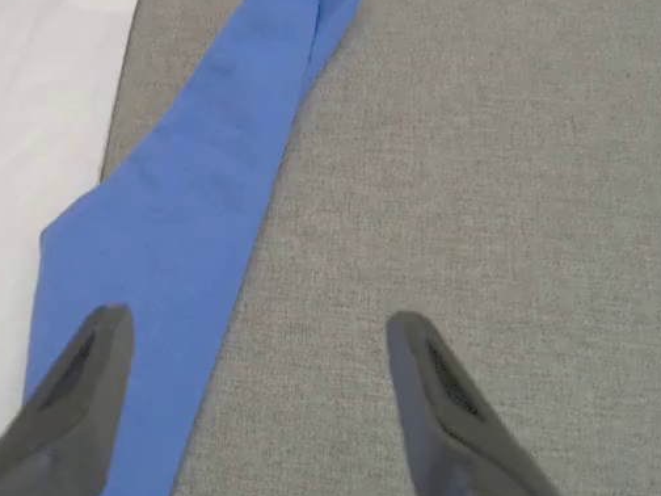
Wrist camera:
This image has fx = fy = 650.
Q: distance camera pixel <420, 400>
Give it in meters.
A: 0.092 metres
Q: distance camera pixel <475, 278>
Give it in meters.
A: 0.254 metres
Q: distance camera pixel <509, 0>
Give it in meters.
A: 0.328 metres
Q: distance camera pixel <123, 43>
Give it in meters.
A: 0.317 metres
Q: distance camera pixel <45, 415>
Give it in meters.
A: 0.076 metres
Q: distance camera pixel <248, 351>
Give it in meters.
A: 0.240 metres
